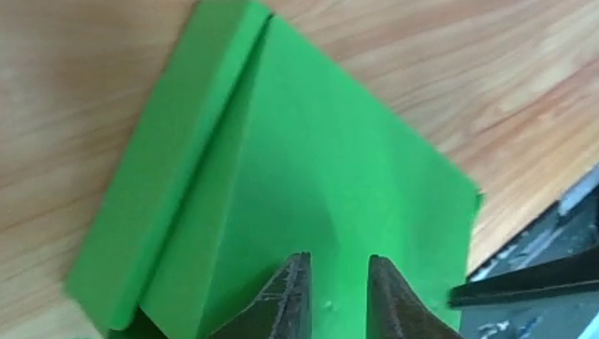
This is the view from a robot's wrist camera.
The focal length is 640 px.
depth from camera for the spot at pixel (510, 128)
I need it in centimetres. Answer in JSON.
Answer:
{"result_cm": 29.2}
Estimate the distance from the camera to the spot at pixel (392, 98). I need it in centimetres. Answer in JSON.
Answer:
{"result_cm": 22.9}
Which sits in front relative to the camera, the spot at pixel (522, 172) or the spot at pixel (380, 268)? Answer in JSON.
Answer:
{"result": "spot at pixel (380, 268)"}
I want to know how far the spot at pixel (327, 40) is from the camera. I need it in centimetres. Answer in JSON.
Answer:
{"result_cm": 20.0}
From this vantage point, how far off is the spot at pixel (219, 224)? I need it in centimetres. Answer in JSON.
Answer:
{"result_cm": 13.6}
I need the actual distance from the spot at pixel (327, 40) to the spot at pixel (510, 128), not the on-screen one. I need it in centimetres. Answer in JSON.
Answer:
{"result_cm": 13.0}
